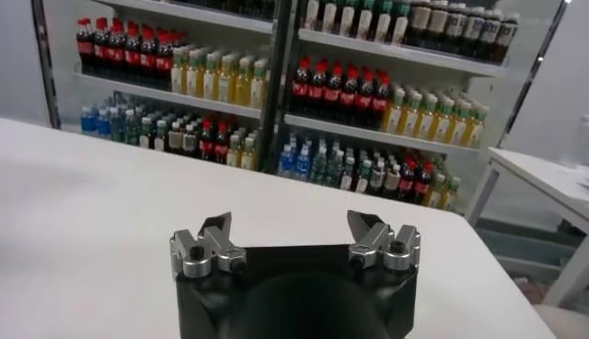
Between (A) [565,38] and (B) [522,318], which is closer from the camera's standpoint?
(B) [522,318]

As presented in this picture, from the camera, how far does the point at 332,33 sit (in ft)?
4.188

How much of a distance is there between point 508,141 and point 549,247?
3.029 ft

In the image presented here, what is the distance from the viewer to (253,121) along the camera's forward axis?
5.334 feet

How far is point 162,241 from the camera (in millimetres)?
389

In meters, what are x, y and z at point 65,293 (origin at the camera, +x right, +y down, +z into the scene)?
(-0.230, 0.119, 0.300)

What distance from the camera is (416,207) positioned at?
23.51 inches

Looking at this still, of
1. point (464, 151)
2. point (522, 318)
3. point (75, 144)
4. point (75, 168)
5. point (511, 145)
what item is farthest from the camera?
point (511, 145)

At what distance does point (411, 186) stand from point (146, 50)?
136.2cm

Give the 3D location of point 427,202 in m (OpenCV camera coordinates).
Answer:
(0.623, 0.139, 1.463)

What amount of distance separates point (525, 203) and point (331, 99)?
68.06 inches

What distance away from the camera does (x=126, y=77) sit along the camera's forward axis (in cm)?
139.3

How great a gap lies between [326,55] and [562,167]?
1.101m

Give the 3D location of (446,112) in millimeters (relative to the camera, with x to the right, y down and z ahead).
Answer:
(651, -263, 1328)

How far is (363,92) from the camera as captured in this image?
1.333m

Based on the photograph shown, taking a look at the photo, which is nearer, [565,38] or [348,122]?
[348,122]

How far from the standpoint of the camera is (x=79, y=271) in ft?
1.069

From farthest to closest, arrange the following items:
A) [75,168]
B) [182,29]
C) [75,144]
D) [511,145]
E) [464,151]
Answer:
[511,145]
[182,29]
[464,151]
[75,144]
[75,168]

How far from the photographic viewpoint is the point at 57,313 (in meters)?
0.280

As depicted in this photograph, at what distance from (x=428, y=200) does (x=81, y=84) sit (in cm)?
176.8

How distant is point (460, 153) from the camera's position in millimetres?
1351

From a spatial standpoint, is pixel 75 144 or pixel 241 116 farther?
pixel 241 116

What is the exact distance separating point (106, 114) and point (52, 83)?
0.758 feet
